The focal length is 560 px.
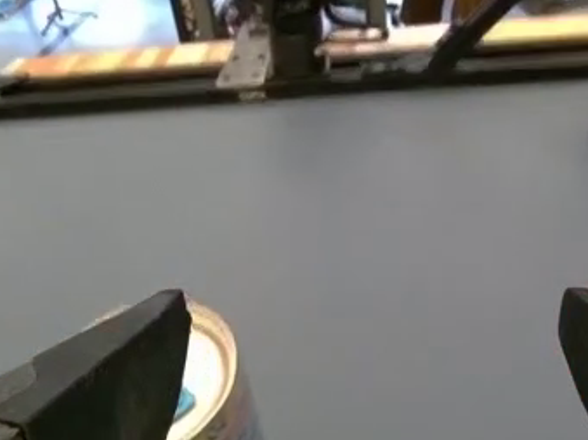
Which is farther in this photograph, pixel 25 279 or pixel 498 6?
pixel 498 6

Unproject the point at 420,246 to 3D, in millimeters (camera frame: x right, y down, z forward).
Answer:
(90, 19, 393)

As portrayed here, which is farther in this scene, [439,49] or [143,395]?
[439,49]

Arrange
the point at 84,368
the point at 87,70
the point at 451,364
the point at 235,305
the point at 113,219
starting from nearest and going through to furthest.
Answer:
1. the point at 84,368
2. the point at 451,364
3. the point at 235,305
4. the point at 113,219
5. the point at 87,70

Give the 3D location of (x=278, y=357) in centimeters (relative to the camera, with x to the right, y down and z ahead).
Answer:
(-0.9, 8.1, 33.2)

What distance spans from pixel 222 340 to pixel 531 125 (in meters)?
0.443

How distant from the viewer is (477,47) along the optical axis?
0.598 meters

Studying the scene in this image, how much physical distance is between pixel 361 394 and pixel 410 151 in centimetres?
25.9

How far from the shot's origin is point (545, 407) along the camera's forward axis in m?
0.281

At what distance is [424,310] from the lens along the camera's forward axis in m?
0.345

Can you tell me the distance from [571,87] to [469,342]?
1.203 ft

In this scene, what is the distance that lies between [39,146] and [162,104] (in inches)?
5.26

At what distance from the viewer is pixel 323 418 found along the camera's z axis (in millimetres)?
296

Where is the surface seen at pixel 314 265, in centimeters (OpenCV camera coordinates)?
(1.5, 3.2, 39.3)

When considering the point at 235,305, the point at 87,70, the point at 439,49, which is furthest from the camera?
the point at 87,70

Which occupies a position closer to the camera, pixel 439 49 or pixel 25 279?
pixel 25 279

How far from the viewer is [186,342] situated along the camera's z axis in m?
0.108

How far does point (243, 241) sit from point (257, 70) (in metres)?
0.259

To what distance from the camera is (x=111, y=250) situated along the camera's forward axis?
1.431 ft

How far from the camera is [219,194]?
0.480m

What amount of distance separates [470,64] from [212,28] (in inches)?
65.32

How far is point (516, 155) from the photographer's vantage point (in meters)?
0.471

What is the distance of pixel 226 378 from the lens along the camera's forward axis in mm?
147
